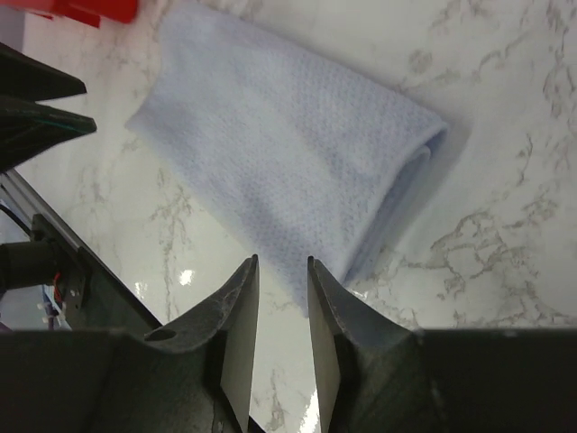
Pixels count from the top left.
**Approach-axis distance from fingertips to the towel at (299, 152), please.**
95 millimetres.

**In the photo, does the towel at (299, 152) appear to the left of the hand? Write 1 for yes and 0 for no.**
0

